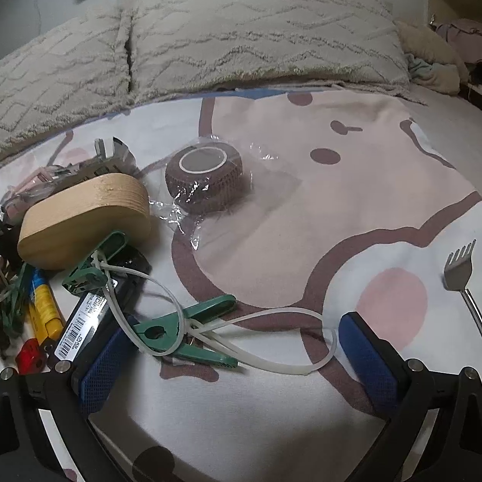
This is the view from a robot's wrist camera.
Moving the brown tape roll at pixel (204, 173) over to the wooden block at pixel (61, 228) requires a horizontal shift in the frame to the left.
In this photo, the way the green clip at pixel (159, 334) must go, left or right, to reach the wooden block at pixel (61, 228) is left.
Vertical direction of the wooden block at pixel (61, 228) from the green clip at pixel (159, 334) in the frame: up
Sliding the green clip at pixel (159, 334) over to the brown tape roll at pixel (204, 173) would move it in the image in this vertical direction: up.
